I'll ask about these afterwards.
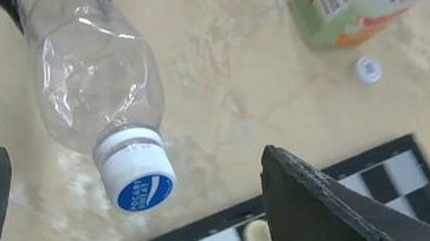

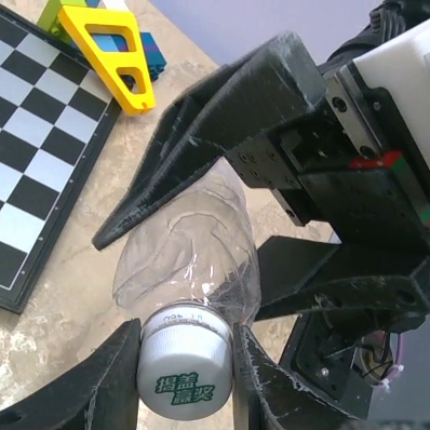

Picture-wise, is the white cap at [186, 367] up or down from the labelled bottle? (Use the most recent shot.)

down

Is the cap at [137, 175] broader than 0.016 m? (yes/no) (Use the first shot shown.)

yes

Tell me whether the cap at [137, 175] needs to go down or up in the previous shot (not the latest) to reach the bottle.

up

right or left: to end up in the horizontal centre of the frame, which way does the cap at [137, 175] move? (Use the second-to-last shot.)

right

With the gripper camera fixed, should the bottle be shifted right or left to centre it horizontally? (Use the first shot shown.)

right

